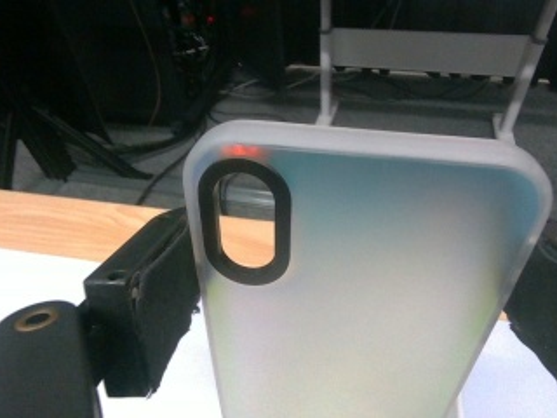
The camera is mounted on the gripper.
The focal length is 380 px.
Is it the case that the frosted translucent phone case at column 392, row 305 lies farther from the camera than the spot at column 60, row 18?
no
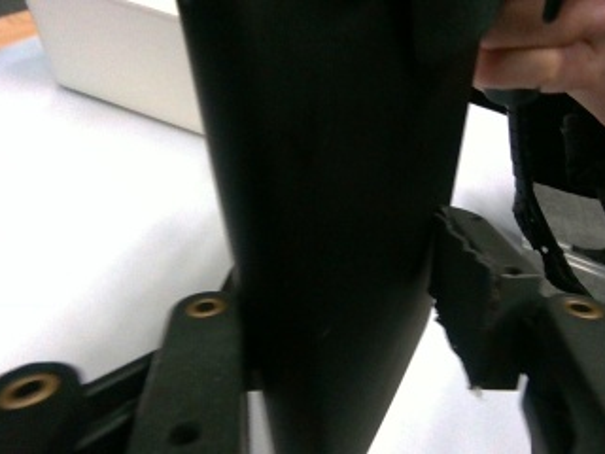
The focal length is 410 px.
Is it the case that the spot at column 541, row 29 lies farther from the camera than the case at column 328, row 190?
yes
